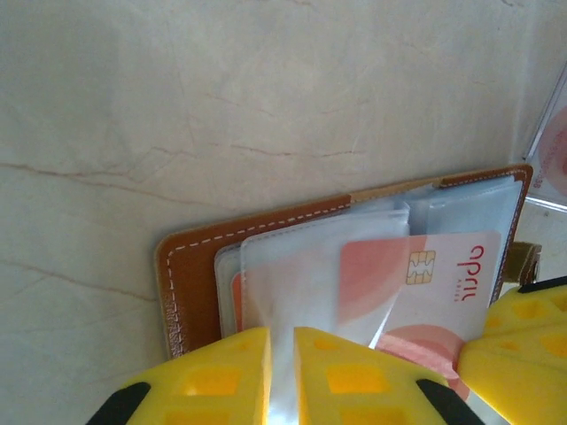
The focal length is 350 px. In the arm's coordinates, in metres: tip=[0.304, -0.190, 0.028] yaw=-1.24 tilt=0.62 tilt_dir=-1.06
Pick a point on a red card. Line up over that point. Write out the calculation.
Red card: at (452, 283)
Where the gripper would land: (274, 338)
Error right in the image ≈ 0.061 m
Error up in the image ≈ 0.003 m
Image right, in the arm's axes = (cos(yaw), sin(yaw)) = (cos(-1.24), sin(-1.24)) = (0.325, -0.946)
Image up, in the arm's axes = (-sin(yaw), cos(yaw)) = (0.946, 0.325)
Move = error right × image right + error up × image up = 0.061 × (0.325, -0.946) + 0.003 × (0.946, 0.325) = (0.023, -0.057) m
Target = tip + move = (0.304, -0.190) + (0.023, -0.057) = (0.327, -0.247) m
Length of the move = √(0.023² + (-0.057)²) = 0.061 m
Already lined up (within 0.02 m)? 0.061 ≥ 0.02, so no
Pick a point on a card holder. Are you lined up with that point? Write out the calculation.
Card holder: at (190, 283)
Where the gripper would land: (274, 338)
Error right in the image ≈ -0.019 m
Error up in the image ≈ 0.021 m
Image right, in the arm's axes = (cos(yaw), sin(yaw)) = (cos(-1.24), sin(-1.24)) = (0.325, -0.946)
Image up, in the arm's axes = (-sin(yaw), cos(yaw)) = (0.946, 0.325)
Move = error right × image right + error up × image up = -0.019 × (0.325, -0.946) + 0.021 × (0.946, 0.325) = (0.014, 0.025) m
Target = tip + move = (0.304, -0.190) + (0.014, 0.025) = (0.318, -0.165) m
Length of the move = √(0.014² + 0.025²) = 0.029 m
Lined up (within 0.02 m)? 0.029 ≥ 0.02, so no
